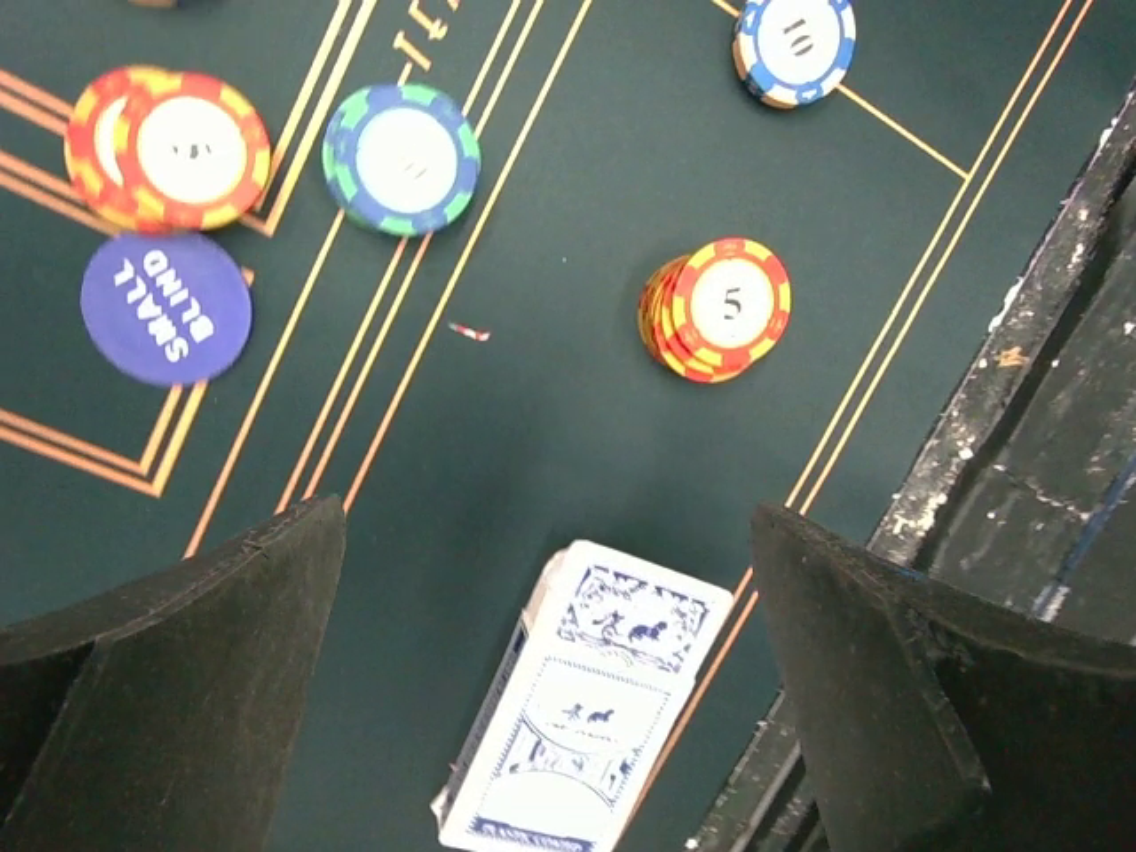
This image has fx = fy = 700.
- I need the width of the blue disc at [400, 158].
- 1.8 inches
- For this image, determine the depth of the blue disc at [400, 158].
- 7.6 inches
